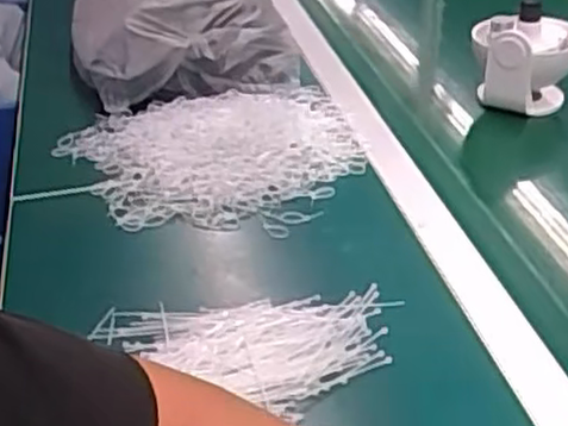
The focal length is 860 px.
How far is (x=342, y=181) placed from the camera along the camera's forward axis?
31.75 inches

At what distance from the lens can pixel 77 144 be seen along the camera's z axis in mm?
870

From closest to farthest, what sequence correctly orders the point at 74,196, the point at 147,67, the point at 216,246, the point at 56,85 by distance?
1. the point at 216,246
2. the point at 74,196
3. the point at 147,67
4. the point at 56,85

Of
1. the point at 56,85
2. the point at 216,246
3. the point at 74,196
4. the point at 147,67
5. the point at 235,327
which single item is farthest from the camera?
the point at 56,85

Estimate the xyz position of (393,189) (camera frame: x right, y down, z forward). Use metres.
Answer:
(0.101, -0.022, 0.792)

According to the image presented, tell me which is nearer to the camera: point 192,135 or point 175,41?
point 192,135

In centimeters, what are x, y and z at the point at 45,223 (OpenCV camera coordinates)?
(-21.7, 0.9, 77.9)

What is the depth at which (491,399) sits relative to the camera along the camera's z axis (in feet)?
1.836

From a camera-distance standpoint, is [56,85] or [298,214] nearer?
[298,214]

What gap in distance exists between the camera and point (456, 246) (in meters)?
0.731

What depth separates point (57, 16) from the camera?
4.264ft

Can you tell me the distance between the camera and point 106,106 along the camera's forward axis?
0.903m

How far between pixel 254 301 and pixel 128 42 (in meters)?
0.396

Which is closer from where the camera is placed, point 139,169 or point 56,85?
point 139,169

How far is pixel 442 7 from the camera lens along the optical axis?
8.074 ft

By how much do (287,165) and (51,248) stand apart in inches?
8.95

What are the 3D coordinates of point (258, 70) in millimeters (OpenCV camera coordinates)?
(-28, -158, 953)

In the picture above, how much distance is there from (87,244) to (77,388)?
44.1cm

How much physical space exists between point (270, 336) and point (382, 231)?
17.1cm

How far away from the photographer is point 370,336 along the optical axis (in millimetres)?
621

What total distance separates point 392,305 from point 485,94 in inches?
14.05

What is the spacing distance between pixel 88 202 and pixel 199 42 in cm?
24.7

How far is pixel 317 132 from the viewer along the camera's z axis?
86.1cm
